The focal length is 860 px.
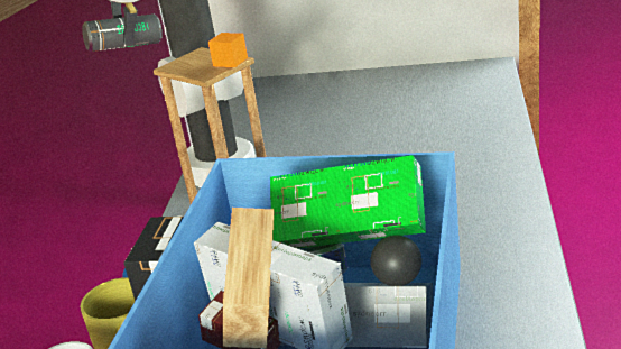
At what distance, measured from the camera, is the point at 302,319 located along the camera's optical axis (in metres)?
0.855

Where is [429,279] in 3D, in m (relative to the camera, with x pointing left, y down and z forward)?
(-0.153, 0.135, 1.101)

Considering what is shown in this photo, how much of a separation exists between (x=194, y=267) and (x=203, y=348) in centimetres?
10.1

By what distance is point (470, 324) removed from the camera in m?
1.017

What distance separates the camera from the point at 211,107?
114.8 centimetres

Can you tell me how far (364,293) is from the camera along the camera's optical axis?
0.946 meters

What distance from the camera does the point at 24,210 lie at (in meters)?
2.718

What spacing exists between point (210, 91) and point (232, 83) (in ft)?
0.727

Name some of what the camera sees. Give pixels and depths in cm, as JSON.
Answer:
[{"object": "box", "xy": [293, 293], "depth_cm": 84.0}, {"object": "can", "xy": [114, 33], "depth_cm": 156.8}, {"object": "block", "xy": [228, 49], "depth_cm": 114.7}]

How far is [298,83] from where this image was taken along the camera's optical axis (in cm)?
173.9

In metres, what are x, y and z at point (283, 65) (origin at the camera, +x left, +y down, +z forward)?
(0.056, -0.221, 1.778)

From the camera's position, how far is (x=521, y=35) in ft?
6.855

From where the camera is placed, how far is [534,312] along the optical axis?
1.021 metres
